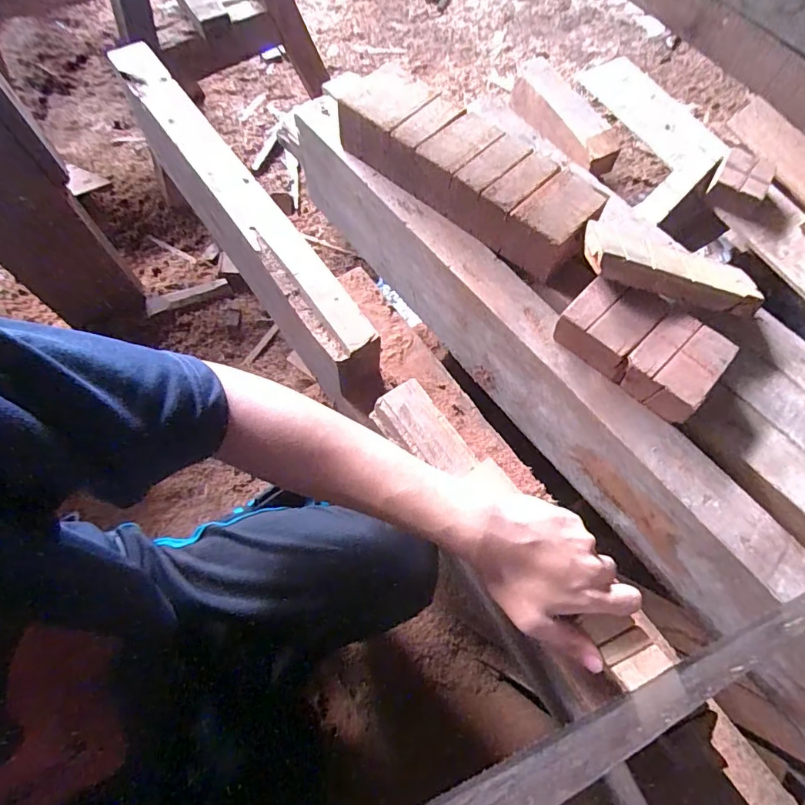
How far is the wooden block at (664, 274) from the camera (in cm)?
45.8
